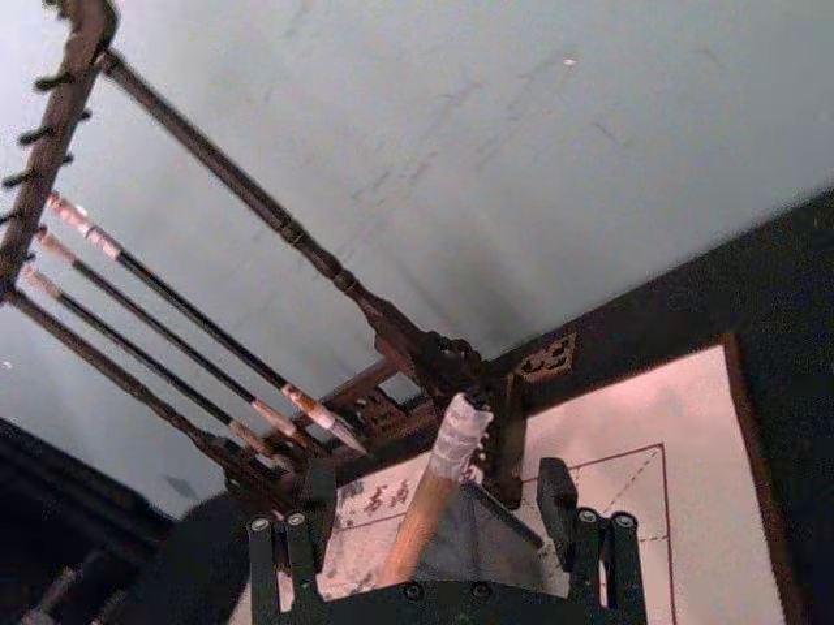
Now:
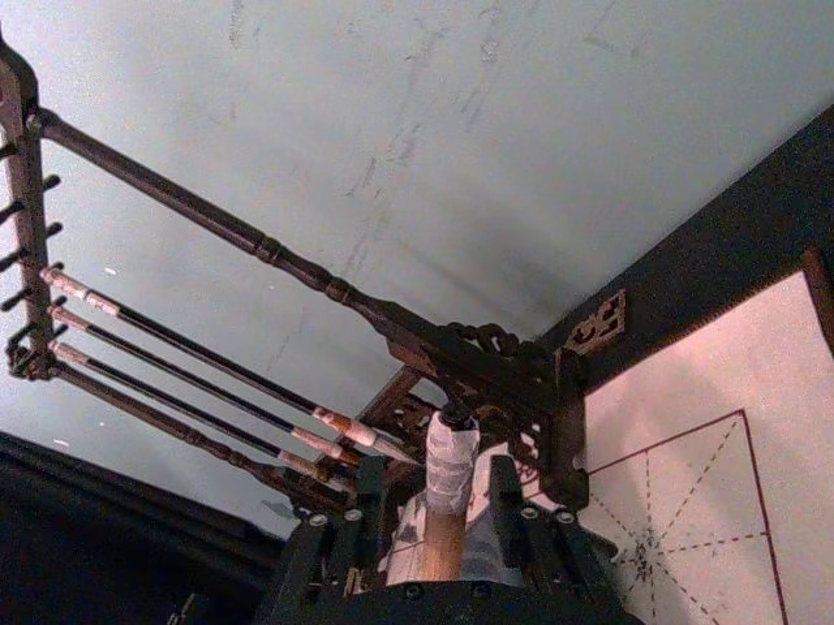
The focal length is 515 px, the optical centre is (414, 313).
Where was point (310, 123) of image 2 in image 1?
[338, 125]
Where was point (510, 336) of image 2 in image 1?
[475, 353]
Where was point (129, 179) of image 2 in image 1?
[180, 136]
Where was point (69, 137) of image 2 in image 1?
[132, 82]
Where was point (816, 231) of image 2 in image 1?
[736, 317]
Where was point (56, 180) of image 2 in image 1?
[87, 115]
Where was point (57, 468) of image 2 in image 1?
out of view
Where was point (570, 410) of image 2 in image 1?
[515, 426]
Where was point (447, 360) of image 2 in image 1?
[425, 361]
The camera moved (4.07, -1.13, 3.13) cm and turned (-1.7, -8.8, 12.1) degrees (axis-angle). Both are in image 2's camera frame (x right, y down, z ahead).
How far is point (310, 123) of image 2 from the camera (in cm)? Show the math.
In image 1: (338, 125)
Lens distortion: small
Corrected for the turn = (338, 125) rotated by (1.7, 8.8, -12.1) degrees = (378, 123)
Parallax in x = 378 - 310 = 68 px
Pixels from centre = 378 - 414 = -36 px
Depth = (focal length * move right - pixels from centre * move ahead) / parallax = (515 * 4.07 - (-36) * 3.13) / 68 = (2096.05 - (-112.68)) / 68 = 2208.73 / 68 = 32.5 cm
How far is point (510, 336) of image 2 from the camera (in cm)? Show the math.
In image 1: (475, 353)
Lens distortion: small
Corrected for the turn = (475, 353) rotated by (1.7, 8.8, -12.1) degrees = (562, 316)
Parallax in x = 562 - 510 = 52 px
Pixels from centre = 562 - 414 = 148 px
Depth = (focal length * move right - pixels from centre * move ahead) / parallax = (515 * 4.07 - 148 * 3.13) / 52 = (2096.05 - 463.24) / 52 = 1632.81 / 52 = 31.4 cm
